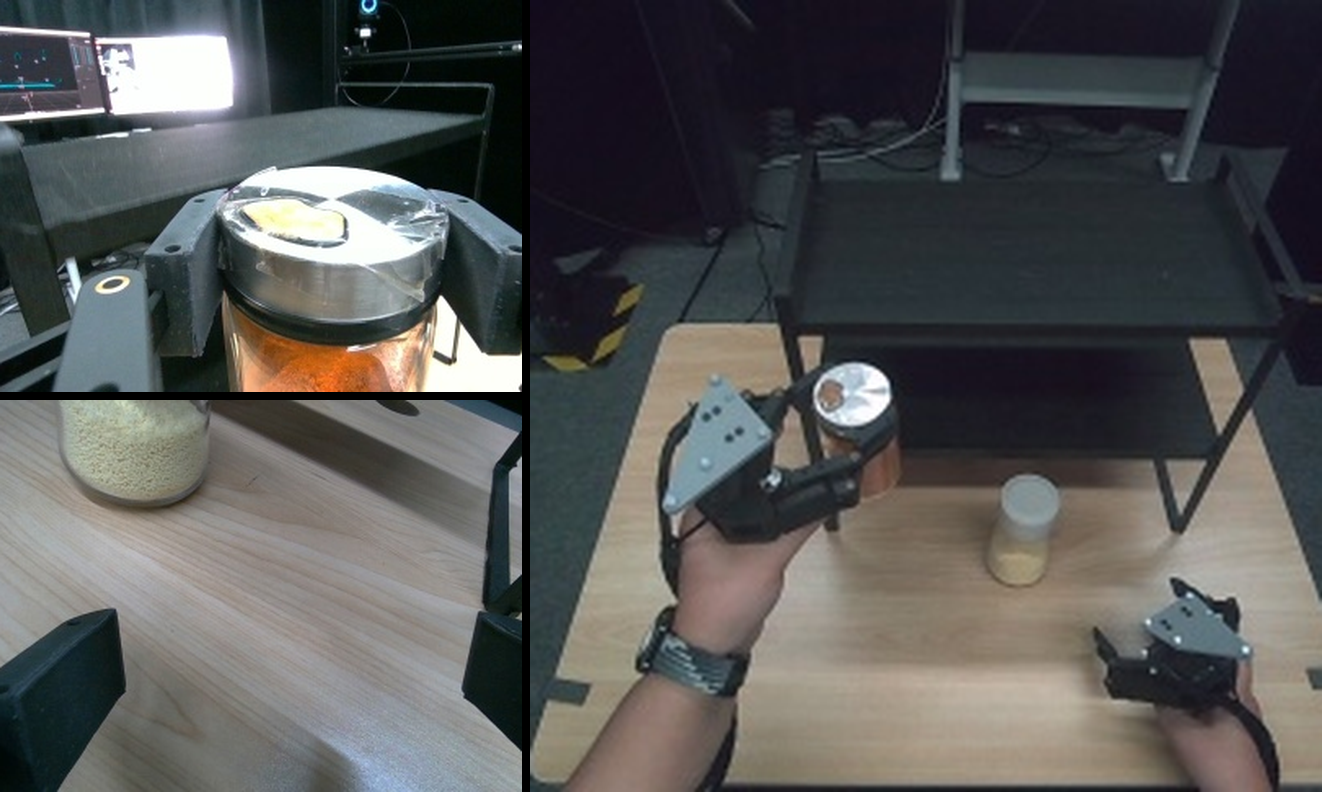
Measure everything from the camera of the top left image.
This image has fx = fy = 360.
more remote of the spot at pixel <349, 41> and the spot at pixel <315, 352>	spot at pixel <349, 41>
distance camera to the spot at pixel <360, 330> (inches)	2.8
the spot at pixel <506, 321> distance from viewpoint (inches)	2.7
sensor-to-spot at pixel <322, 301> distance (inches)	2.8
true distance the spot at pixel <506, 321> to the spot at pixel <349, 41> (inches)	53.6
